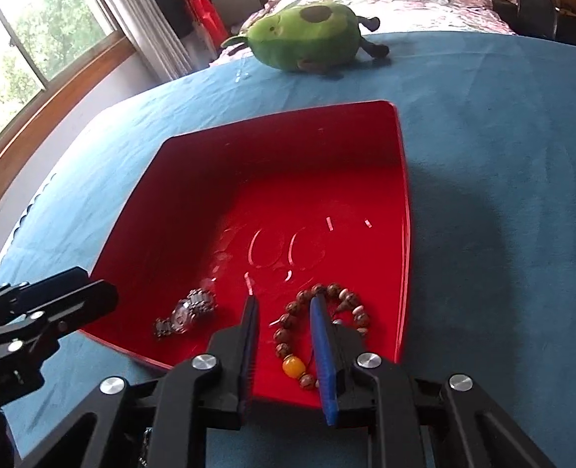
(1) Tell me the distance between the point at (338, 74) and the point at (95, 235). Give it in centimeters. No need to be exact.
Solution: Roughly 43 centimeters.
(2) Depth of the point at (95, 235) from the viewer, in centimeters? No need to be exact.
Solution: Roughly 38 centimeters.
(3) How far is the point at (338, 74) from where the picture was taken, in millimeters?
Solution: Roughly 406 millimeters.
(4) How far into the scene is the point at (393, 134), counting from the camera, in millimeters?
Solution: Roughly 249 millimeters.
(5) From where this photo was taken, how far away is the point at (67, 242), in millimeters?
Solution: Roughly 398 millimeters.
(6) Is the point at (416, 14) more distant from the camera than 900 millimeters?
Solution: Yep.
